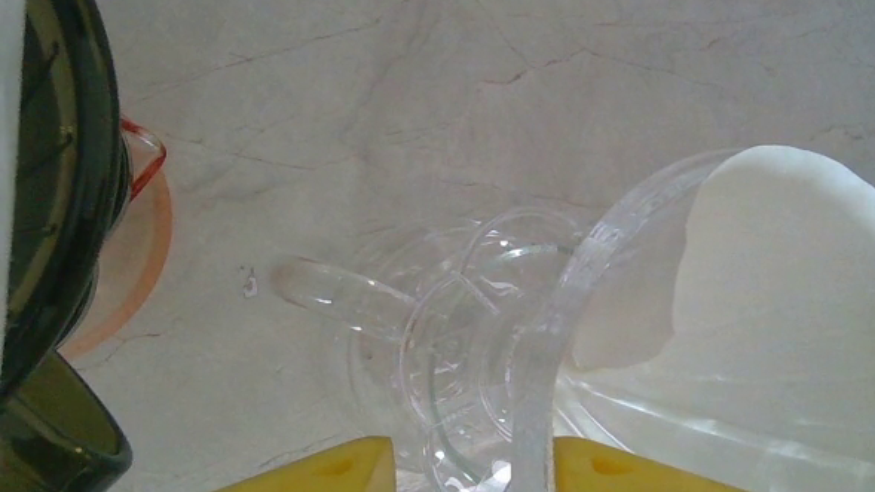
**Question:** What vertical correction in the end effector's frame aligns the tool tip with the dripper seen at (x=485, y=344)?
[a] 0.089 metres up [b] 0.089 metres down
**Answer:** [b] 0.089 metres down

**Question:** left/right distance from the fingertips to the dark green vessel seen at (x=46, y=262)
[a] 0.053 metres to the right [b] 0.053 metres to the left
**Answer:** [b] 0.053 metres to the left

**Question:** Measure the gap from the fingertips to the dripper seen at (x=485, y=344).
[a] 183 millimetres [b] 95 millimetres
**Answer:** [a] 183 millimetres

